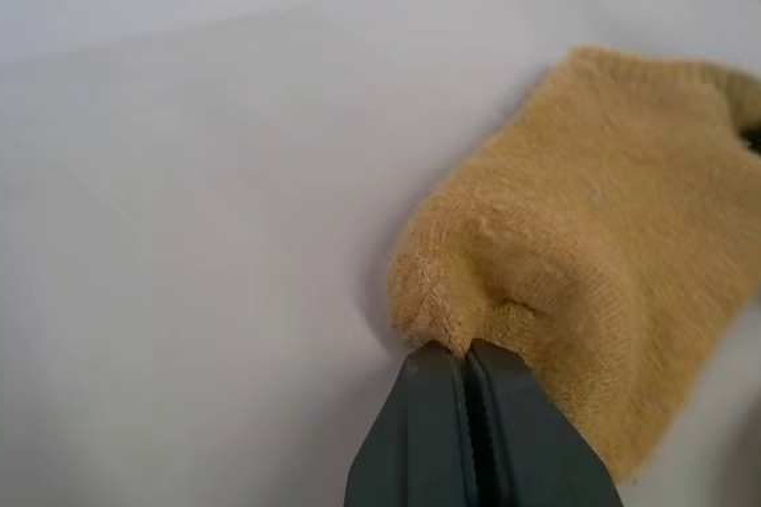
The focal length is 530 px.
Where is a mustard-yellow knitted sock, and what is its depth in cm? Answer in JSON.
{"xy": [598, 243], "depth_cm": 10.7}
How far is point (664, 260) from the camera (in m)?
0.120
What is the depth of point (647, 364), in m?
0.103
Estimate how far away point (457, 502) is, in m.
0.061
